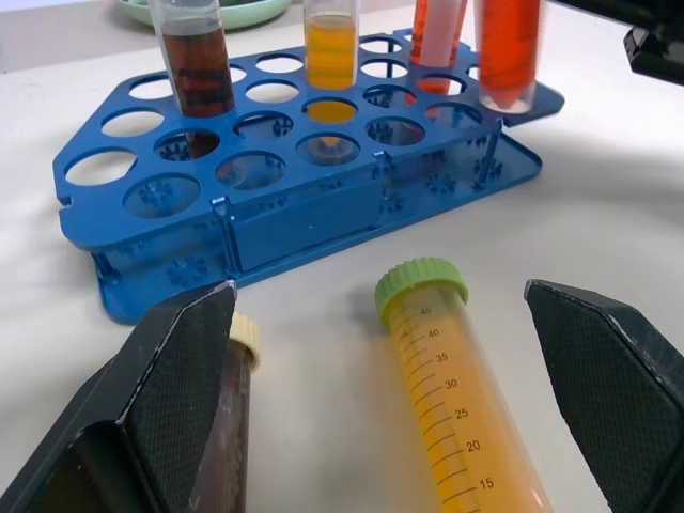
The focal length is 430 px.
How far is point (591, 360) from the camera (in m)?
0.075
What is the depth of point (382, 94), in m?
0.236
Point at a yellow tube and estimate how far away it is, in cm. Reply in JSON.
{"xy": [483, 472], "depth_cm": 11.2}
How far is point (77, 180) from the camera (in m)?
0.215
